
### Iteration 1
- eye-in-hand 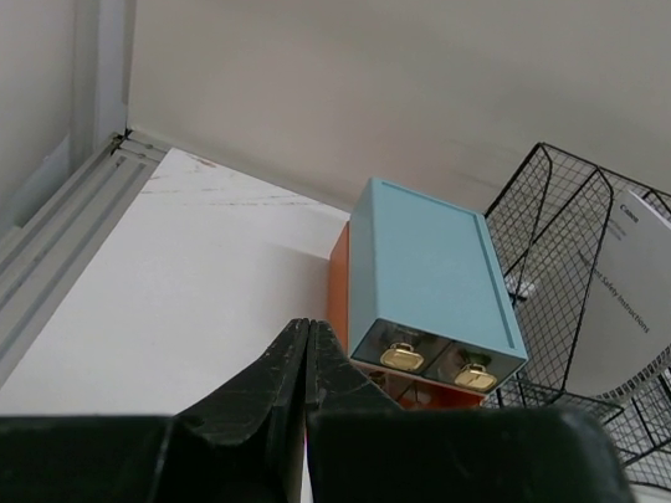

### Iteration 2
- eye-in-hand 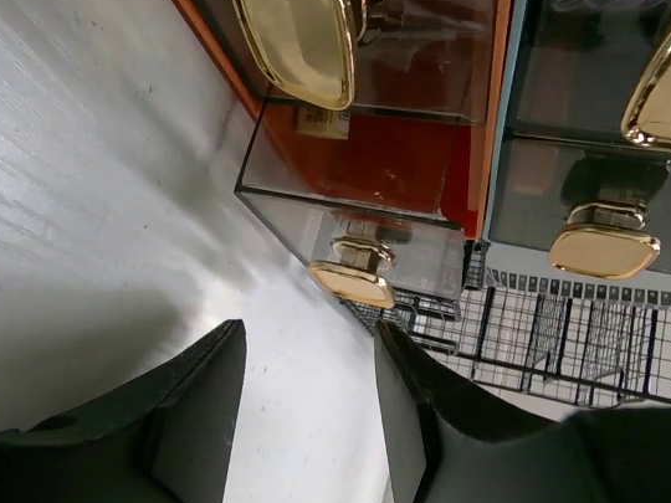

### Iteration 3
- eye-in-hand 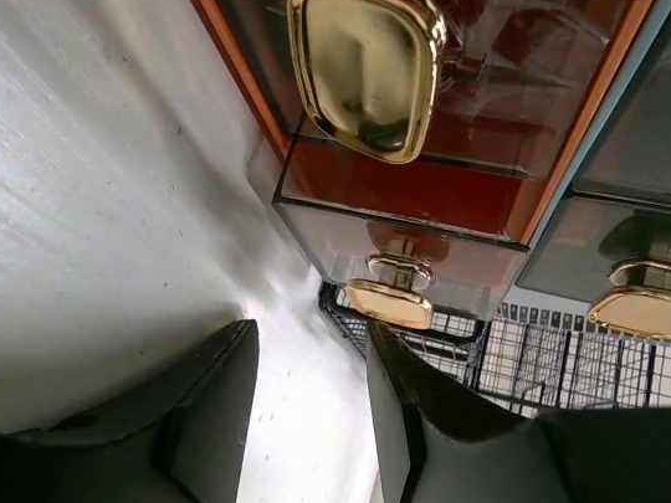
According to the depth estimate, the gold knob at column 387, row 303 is 15.2 centimeters from the camera.
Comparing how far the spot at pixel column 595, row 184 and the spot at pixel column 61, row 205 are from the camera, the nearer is the spot at pixel column 61, row 205.
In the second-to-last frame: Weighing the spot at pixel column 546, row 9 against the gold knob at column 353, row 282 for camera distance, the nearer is the spot at pixel column 546, row 9.
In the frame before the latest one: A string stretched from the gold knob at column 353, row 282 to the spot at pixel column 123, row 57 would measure 9.6 centimeters.
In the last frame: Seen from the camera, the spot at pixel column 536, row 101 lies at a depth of 9.1 centimeters.
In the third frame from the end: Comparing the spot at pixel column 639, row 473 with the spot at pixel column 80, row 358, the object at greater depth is the spot at pixel column 639, row 473.
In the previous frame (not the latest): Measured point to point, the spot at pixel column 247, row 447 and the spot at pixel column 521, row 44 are 18.1 centimeters apart.
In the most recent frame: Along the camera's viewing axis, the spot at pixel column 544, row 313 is 35.5 centimeters out.
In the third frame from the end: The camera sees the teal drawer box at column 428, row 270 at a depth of 51.3 centimeters.
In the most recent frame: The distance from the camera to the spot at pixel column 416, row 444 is 6.7 centimeters.
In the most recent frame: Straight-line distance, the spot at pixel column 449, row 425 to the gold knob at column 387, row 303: 8.6 centimeters.
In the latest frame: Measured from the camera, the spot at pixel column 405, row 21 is 7.2 centimeters away.
